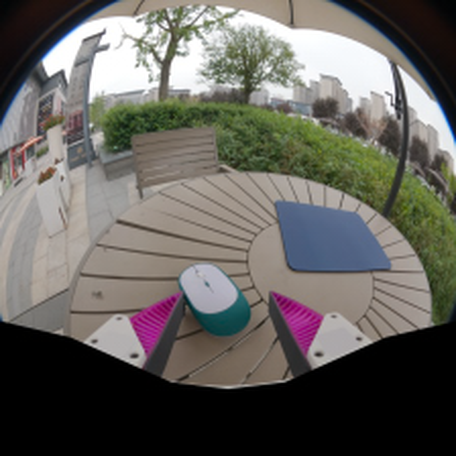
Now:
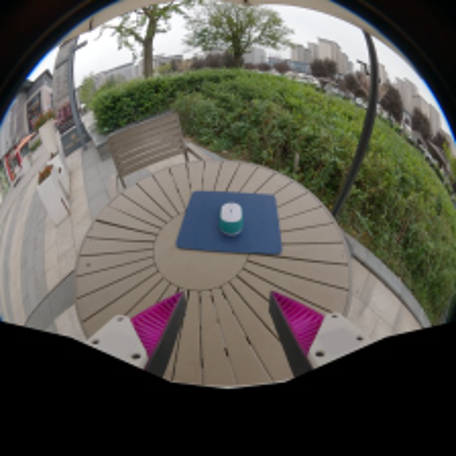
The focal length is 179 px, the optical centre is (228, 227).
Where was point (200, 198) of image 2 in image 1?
[288, 208]
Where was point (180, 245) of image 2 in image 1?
[293, 266]
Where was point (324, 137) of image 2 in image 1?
[348, 172]
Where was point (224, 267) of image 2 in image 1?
[359, 290]
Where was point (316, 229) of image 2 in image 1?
[398, 245]
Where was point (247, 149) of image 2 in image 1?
hidden
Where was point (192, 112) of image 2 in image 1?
hidden
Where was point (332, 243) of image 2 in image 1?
[411, 256]
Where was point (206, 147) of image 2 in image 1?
hidden
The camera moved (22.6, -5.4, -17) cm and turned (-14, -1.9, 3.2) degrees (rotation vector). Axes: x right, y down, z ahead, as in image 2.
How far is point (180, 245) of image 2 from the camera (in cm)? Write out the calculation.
In image 1: (293, 266)
Lens distortion: too large to triangulate
Depth by eye ≈ 42.1 cm
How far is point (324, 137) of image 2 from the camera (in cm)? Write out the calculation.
In image 1: (348, 172)
Lens distortion: too large to triangulate
Depth by eye ≈ 121.4 cm
